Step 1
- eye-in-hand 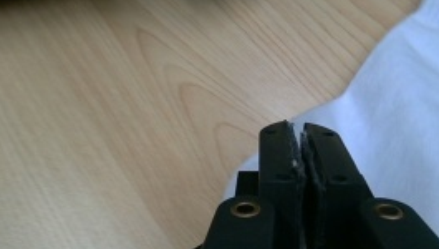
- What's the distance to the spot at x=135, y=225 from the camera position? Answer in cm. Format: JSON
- {"estimate_cm": 15.0}
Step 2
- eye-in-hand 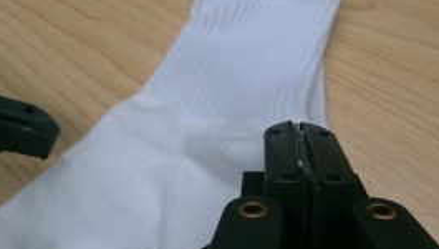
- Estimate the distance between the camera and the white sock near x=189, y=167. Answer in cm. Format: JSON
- {"estimate_cm": 13.9}
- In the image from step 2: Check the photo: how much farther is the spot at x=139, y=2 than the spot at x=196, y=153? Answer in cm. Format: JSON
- {"estimate_cm": 7.3}
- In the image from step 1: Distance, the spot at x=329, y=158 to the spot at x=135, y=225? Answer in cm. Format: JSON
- {"estimate_cm": 9.4}
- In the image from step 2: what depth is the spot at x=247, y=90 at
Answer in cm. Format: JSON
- {"estimate_cm": 16.5}
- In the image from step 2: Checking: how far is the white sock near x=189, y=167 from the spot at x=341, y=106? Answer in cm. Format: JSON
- {"estimate_cm": 7.5}
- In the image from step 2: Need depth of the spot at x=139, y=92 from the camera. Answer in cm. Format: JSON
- {"estimate_cm": 17.6}
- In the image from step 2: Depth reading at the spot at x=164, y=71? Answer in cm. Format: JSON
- {"estimate_cm": 17.8}
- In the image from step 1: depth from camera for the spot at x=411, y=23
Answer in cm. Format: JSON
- {"estimate_cm": 17.8}
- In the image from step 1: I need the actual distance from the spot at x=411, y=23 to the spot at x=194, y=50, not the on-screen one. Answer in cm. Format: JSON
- {"estimate_cm": 11.4}
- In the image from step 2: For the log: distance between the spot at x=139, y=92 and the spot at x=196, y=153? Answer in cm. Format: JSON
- {"estimate_cm": 5.1}
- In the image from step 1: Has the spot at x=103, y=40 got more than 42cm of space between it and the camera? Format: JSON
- {"estimate": false}
